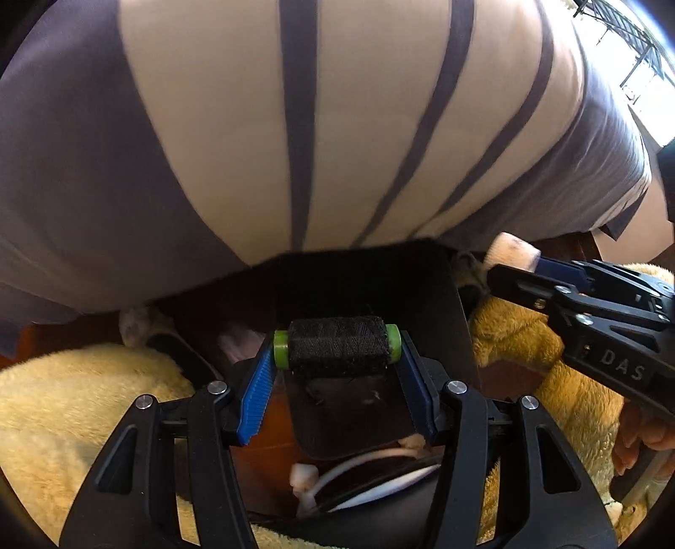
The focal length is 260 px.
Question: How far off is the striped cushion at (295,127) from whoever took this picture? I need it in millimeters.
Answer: 76 millimeters

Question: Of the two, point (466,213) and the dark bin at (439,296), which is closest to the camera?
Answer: point (466,213)

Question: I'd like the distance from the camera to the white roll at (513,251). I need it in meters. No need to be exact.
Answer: 0.14 meters

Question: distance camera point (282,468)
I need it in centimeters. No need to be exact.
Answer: 33 centimeters

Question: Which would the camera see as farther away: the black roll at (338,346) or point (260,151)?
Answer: the black roll at (338,346)

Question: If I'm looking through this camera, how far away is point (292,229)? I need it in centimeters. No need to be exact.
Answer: 15 centimeters

